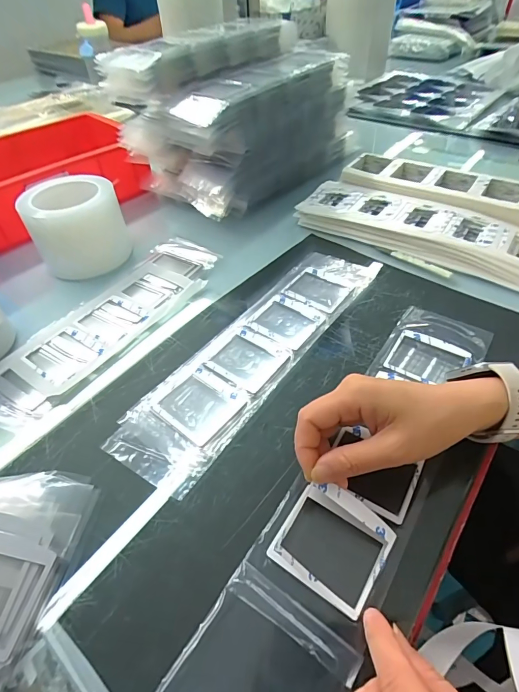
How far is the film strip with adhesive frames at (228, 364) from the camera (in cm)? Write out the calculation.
Edge pixels: (329, 255), (136, 474)
Physical size ≈ 29.8 cm
Size in the image = √((329 − 136)² + (474 − 255)²) = 292 px
Focal length ≈ 380 px
Distance = focal length × physical size ÷ size in the image = 380 × 29.8 ÷ 292 = 38.8 cm
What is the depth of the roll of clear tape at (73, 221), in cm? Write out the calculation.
Edge pixels: (58, 178), (91, 278)
Physical size ≈ 13.4 cm
Size in the image = √((91 − 58)² + (278 − 178)²) = 105 px
Distance = focal length × physical size ÷ size in the image = 380 × 13.4 ÷ 105 = 48.5 cm
